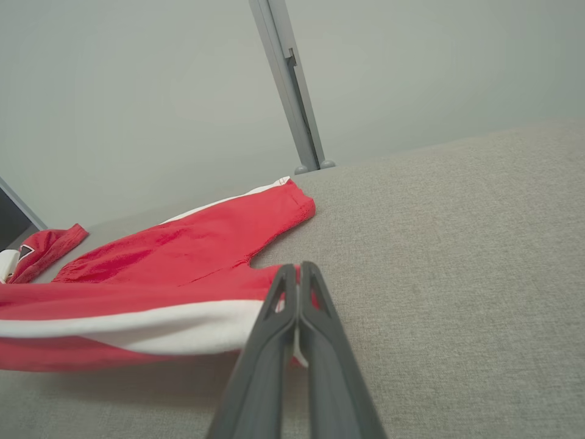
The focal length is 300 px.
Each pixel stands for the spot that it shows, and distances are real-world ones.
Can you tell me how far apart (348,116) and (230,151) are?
1.045 feet

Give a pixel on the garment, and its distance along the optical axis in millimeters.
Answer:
(159, 268), 335 millimeters

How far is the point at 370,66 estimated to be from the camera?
656 mm

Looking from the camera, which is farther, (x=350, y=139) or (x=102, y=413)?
(x=350, y=139)

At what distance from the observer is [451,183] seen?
32.7 cm

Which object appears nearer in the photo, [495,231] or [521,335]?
[521,335]

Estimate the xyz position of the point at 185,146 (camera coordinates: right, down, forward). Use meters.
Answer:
(-0.290, -0.195, 0.827)

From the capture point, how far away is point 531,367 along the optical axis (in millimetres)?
162

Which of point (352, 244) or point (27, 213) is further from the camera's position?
point (27, 213)

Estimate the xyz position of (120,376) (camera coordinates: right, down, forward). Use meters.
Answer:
(-0.149, 0.135, 0.246)

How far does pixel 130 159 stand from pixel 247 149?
1.155 ft

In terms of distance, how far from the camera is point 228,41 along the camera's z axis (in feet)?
2.200

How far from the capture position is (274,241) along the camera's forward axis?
32.8 centimetres

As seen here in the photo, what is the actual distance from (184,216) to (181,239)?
0.162 ft

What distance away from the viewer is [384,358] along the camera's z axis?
192 mm

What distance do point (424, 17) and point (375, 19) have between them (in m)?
0.093

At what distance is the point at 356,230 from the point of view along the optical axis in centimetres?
30.2

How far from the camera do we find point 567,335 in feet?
0.556
